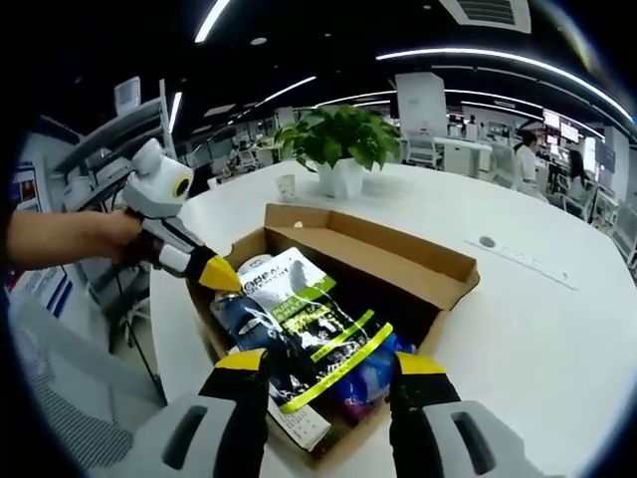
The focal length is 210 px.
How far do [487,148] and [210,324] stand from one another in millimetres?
3446

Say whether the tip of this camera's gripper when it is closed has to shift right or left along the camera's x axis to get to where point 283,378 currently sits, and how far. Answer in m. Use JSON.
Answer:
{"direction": "left", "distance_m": 0.047}

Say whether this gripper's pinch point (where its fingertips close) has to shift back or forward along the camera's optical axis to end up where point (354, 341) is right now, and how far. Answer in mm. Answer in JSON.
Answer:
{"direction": "forward", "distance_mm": 39}

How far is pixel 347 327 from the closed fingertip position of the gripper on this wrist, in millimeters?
51

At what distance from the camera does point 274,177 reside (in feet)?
3.718

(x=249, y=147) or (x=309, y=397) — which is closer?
(x=309, y=397)

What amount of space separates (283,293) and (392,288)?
10.8 cm

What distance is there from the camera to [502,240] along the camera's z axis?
1.155 ft

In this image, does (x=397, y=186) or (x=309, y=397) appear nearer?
(x=309, y=397)

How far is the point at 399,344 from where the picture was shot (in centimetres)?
16.9

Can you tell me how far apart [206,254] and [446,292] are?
25.8 centimetres

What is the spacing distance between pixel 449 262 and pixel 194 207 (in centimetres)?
117.6

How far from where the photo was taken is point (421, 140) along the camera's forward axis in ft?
8.437

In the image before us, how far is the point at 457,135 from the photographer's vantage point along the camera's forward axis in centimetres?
374.4

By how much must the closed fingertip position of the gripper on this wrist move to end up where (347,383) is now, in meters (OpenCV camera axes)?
(0.003, 0.046, 0.016)

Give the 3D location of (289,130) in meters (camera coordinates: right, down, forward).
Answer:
(-0.121, -0.378, 0.550)

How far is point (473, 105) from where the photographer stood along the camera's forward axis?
3.619 meters

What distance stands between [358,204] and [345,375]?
50.8cm

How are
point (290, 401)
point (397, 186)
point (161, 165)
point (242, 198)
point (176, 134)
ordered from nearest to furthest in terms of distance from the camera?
1. point (290, 401)
2. point (161, 165)
3. point (397, 186)
4. point (242, 198)
5. point (176, 134)

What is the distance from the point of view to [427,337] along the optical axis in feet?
0.439

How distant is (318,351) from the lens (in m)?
0.160

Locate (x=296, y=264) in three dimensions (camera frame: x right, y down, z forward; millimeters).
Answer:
(-38, 10, 237)

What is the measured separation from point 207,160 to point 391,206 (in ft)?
20.705

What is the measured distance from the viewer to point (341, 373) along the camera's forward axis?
5.62 inches

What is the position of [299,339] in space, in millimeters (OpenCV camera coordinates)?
(-26, 72, 169)

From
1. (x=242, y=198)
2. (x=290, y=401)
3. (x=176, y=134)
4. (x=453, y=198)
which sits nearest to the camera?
(x=290, y=401)

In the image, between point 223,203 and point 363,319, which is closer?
point 363,319
